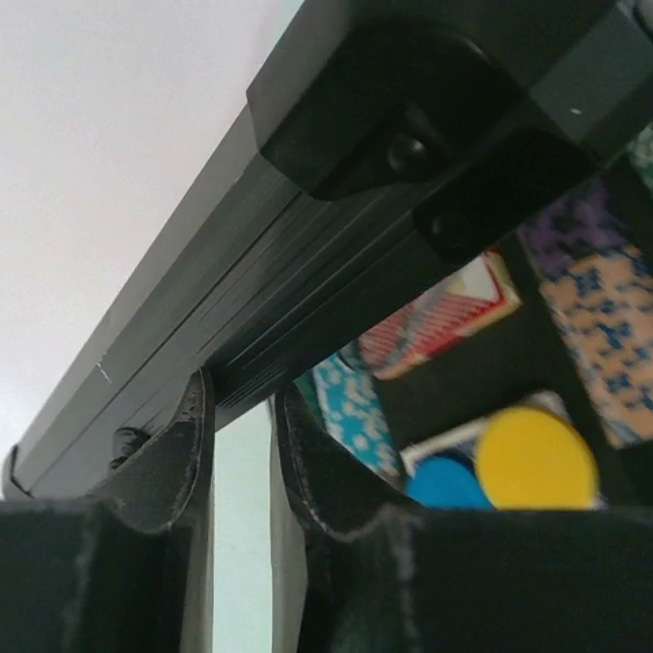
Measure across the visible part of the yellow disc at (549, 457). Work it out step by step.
Real span ≈ 4.9 cm
Edges: (475, 457), (592, 457)
Span in the image = 592 - 475 = 117 px
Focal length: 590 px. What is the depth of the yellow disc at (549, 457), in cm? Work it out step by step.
Depth = focal length * real span / span in the image = 590 * 4.9 / 117 = 24.7 cm
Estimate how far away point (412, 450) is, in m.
0.30
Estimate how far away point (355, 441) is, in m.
0.33
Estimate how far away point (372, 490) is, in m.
0.08
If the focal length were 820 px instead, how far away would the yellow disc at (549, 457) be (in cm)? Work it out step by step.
Depth = focal length * real span / span in the image = 820 * 4.9 / 117 = 34.3 cm
